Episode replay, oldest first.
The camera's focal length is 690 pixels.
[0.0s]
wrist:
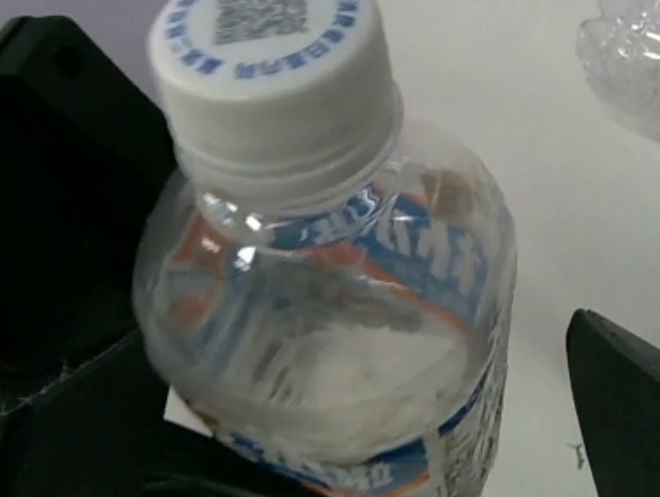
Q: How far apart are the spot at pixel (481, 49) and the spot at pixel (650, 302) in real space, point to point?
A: ~222 mm.
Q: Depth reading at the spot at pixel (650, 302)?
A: ~316 mm.
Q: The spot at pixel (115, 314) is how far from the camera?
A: ~205 mm.
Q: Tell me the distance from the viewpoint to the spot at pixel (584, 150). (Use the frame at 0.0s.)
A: ~369 mm.
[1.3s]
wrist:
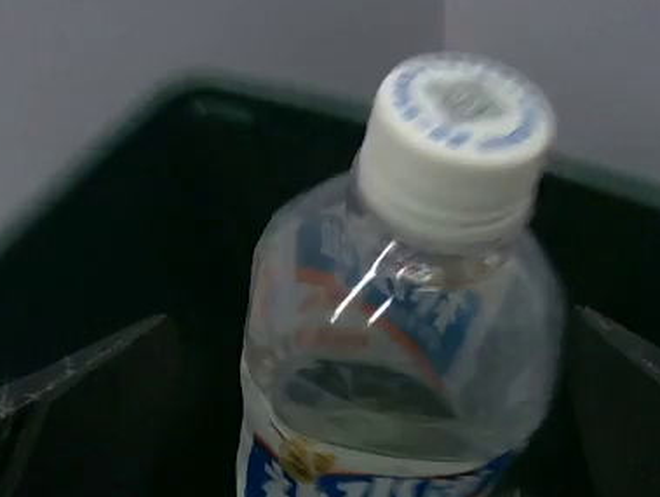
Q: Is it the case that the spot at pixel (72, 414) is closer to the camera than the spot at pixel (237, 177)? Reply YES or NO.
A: YES.
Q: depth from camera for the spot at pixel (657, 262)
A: ~297 mm.
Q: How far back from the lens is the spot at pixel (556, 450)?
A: ~373 mm.
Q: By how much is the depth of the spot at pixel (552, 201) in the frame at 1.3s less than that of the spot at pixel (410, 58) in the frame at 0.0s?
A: 216 mm.
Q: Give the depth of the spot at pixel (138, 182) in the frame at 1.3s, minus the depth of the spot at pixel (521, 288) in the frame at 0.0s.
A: -56 mm.
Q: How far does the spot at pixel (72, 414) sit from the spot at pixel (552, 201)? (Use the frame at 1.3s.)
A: ~251 mm.
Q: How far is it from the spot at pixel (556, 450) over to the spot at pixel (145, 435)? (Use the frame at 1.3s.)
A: ~296 mm.
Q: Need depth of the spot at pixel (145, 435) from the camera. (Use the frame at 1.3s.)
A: ~137 mm.
